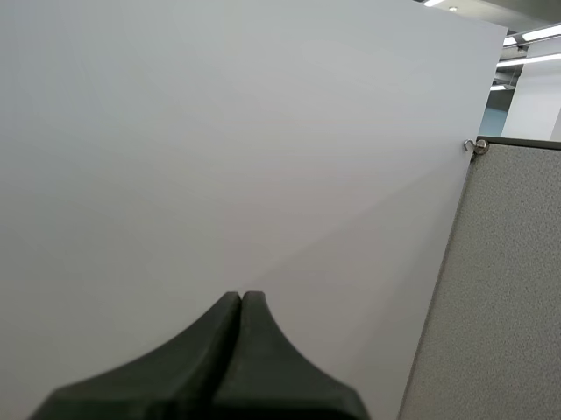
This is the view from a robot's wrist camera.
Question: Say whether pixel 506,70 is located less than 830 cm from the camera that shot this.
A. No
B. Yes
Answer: B.

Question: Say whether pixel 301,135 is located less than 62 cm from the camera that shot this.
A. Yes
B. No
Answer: A.

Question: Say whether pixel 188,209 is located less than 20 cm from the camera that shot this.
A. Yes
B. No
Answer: B.

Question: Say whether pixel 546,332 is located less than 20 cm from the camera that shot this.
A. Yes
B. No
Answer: B.

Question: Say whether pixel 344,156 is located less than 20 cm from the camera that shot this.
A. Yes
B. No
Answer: B.

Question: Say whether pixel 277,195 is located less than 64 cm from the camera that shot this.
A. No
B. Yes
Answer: B.

